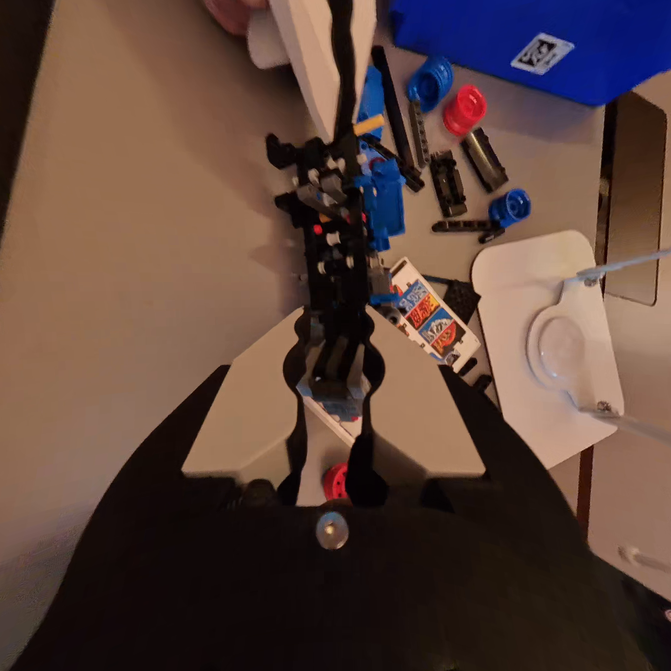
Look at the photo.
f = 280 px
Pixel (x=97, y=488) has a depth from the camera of 174 mm.
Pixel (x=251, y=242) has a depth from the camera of 207 mm.
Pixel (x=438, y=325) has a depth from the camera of 246 mm.
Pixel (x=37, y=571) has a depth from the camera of 164 mm.
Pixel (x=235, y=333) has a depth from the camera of 202 mm.
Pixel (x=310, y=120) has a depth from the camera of 223 mm.
